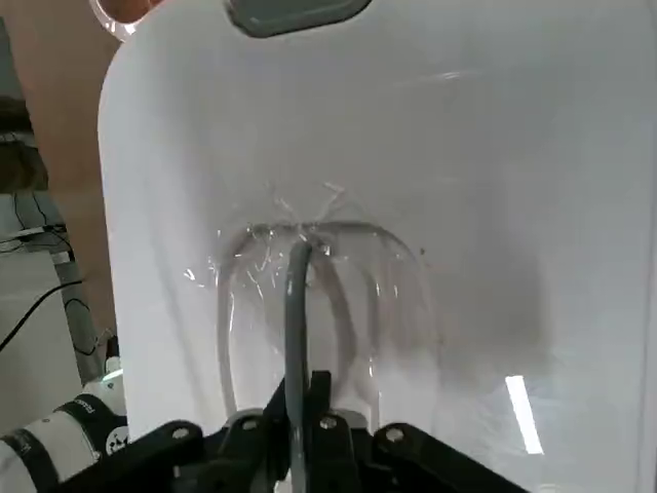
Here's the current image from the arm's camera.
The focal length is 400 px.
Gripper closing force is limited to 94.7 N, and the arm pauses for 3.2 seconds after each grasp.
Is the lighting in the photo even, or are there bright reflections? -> There are bright reflections, including a strong white glare on the pale surface towards the lower right.
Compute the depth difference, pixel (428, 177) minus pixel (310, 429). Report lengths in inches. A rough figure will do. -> About 2in.
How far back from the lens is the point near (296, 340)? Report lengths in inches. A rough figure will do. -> About 6in.
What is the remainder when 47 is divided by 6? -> The remainder is 5.
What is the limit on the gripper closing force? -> The gripper closing force is limited to 94.7 N.
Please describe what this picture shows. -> A dark gripper at the bottom edge reaches over a smooth white board-like surface, on which lies a clear, shiny, transparent item with a rounded outline.
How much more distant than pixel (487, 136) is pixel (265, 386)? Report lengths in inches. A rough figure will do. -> About 2in.
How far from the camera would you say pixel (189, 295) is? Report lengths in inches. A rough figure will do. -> About 8in.
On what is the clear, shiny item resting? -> On the white board-like surface.
